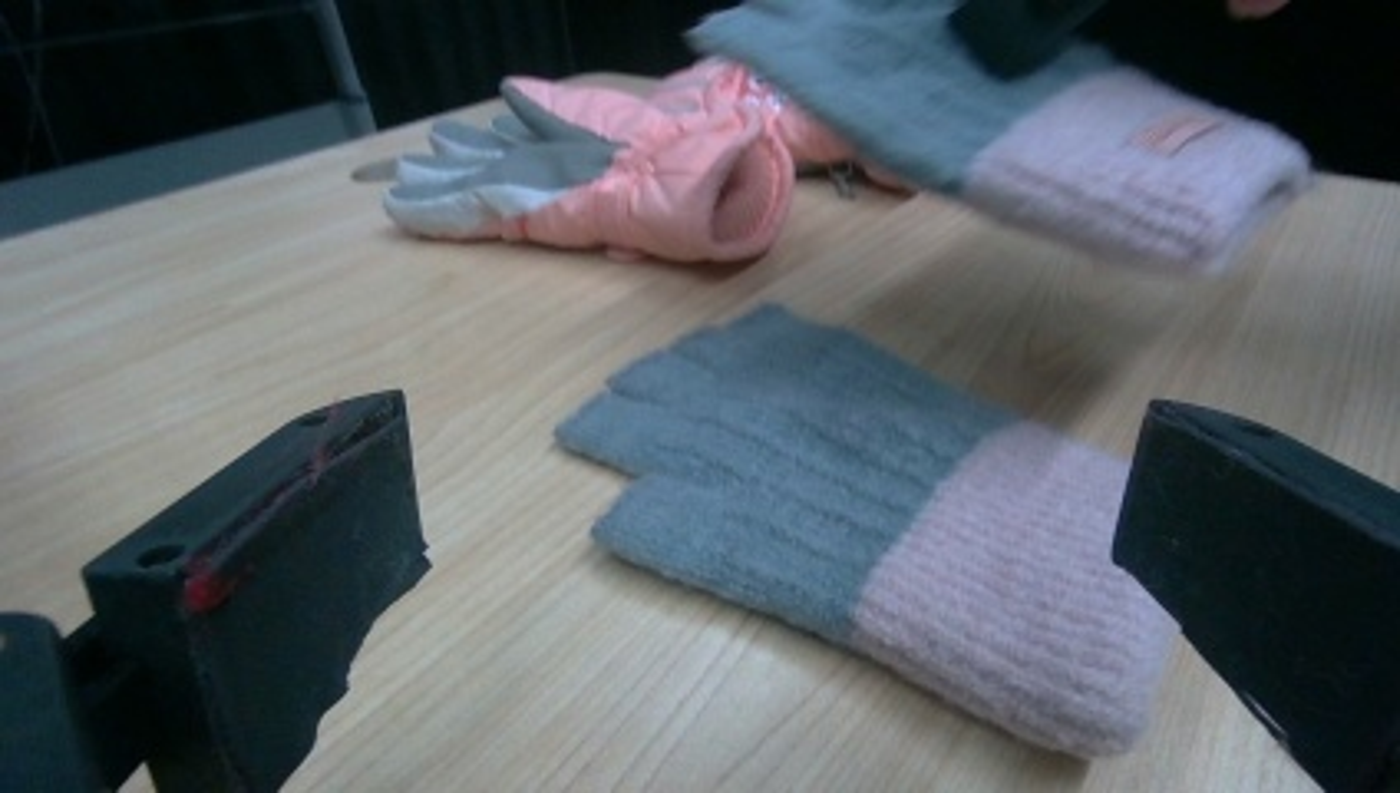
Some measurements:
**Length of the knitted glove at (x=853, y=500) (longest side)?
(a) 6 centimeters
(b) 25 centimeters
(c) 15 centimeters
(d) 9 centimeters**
c

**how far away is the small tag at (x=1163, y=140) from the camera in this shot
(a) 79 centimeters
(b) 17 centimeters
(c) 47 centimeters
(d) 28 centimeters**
b

